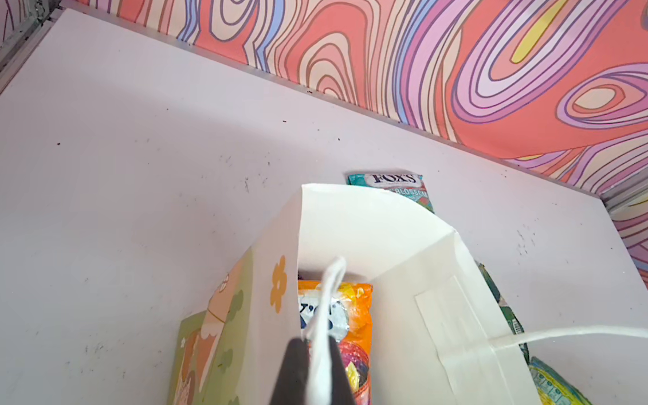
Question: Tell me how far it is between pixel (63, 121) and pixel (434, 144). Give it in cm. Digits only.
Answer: 60.6

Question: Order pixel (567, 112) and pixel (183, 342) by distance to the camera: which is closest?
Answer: pixel (183, 342)

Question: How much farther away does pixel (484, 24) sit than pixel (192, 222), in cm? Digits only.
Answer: 15.0

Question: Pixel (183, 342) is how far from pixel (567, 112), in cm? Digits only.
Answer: 76.7

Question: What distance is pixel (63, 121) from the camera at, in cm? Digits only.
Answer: 44.2

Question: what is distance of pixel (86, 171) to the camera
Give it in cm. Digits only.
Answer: 42.9

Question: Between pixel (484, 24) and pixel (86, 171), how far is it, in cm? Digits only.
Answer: 61.2

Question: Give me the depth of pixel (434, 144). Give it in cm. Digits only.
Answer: 74.2

